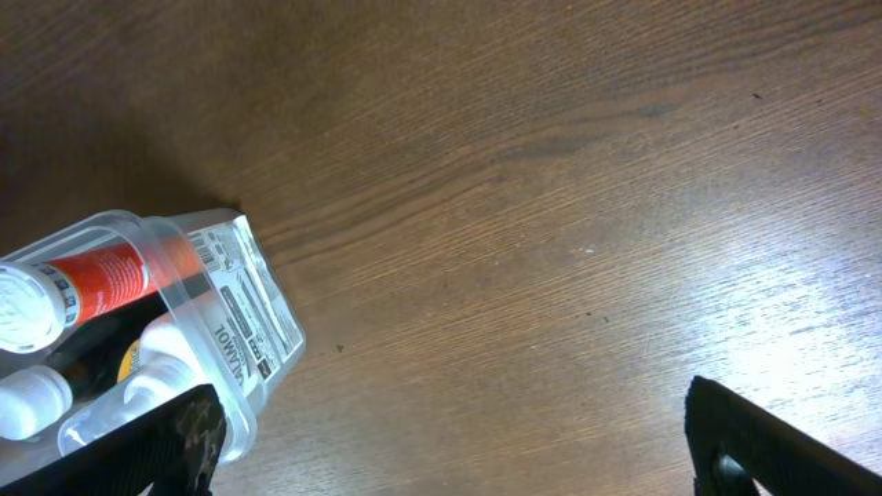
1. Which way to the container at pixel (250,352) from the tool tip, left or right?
Left.
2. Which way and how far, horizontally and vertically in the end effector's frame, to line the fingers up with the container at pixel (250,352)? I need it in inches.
Left by 4.0 in, then down by 3.1 in.
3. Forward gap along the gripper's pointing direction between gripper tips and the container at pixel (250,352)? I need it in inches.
4.8 in.
